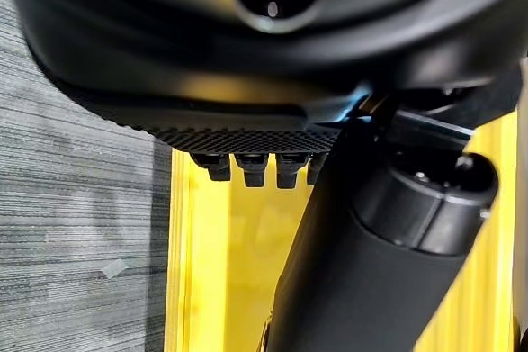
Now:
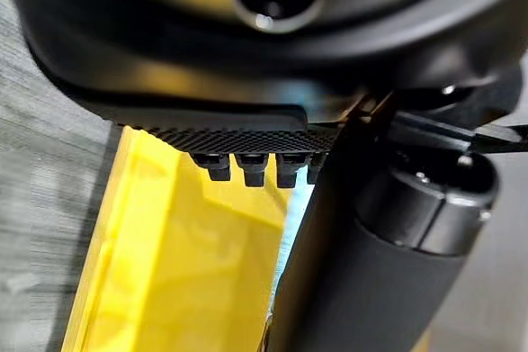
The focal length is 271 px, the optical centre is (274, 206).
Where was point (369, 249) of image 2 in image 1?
on the gripper
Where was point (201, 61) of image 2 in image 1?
on the gripper
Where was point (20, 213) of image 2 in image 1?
[98, 207]
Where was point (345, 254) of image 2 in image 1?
on the gripper
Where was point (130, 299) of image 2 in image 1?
[214, 267]
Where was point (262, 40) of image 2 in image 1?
on the gripper
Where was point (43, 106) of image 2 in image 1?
hidden
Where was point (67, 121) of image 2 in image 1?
hidden
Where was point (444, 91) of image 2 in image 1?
on the gripper
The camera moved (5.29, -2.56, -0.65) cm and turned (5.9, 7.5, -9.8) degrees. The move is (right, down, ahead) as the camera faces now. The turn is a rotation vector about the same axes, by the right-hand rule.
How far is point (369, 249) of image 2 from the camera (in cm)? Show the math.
In image 1: it moves with the camera, so can't triangulate
Estimated depth ≈ 6.3 cm
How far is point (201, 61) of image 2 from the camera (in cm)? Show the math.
In image 1: it moves with the camera, so can't triangulate
Estimated depth ≈ 5.2 cm
